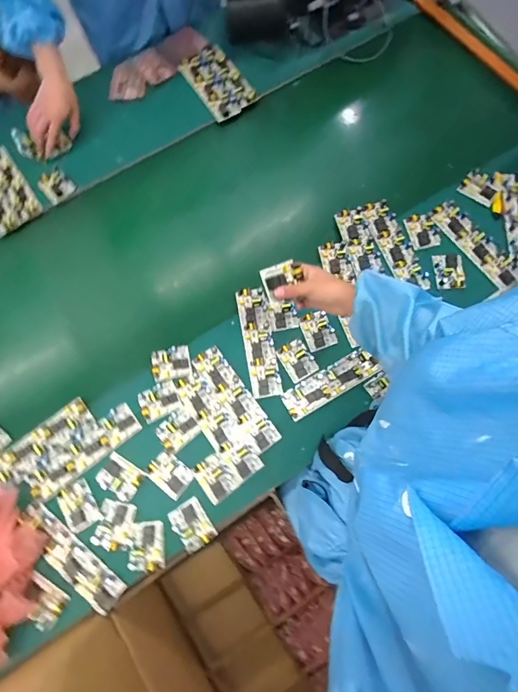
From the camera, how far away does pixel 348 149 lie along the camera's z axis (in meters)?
1.493

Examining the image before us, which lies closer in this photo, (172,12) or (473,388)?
(473,388)

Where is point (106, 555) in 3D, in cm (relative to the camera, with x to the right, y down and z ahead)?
(-29.6, 40.7, 72.3)

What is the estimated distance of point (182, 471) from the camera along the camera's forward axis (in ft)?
2.453

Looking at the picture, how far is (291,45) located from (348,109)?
27.8cm

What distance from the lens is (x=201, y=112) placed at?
3.343 ft

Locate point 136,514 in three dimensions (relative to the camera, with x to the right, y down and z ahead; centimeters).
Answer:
(-24.2, 33.3, 73.2)

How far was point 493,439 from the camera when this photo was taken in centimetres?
28.3

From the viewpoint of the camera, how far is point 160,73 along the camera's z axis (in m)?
1.041

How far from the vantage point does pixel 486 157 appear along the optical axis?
4.208 feet

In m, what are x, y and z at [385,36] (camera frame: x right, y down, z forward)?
(0.376, -0.920, 1.098)

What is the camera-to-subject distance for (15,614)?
2.170 ft

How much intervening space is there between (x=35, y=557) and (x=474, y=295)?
1024 millimetres

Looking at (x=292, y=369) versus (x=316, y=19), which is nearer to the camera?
(x=292, y=369)

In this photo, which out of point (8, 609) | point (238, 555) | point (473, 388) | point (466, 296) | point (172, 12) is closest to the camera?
point (473, 388)

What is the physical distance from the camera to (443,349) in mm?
339

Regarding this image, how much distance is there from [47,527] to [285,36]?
144.6cm

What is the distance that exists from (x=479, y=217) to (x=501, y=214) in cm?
5.8

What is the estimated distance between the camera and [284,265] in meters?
0.624

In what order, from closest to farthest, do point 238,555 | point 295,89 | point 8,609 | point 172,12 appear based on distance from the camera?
point 8,609 < point 238,555 < point 172,12 < point 295,89

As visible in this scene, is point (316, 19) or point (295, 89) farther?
point (295, 89)

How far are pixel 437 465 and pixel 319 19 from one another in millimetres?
1283

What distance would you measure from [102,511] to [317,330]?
1.872 feet
